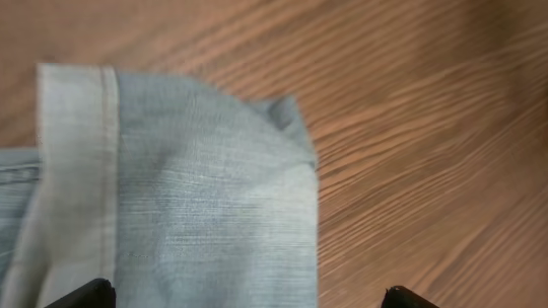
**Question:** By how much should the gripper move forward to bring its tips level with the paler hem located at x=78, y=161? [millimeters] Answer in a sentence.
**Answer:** The axial distance from the jaws to the paler hem located at x=78, y=161 is 80 mm.

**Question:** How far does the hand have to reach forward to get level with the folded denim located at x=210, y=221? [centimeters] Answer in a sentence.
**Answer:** Along the gripper's pointing direction, the folded denim located at x=210, y=221 lies ahead of the fingertips by 9.9 cm.

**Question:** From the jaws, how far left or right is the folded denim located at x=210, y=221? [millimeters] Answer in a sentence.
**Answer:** The left/right displacement of the folded denim located at x=210, y=221 relative to the tool tip is 24 mm to the left.

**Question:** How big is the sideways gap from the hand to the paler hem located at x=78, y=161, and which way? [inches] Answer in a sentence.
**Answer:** The TCP must translate sideways to align with the paler hem located at x=78, y=161, by 3.3 in to the left.

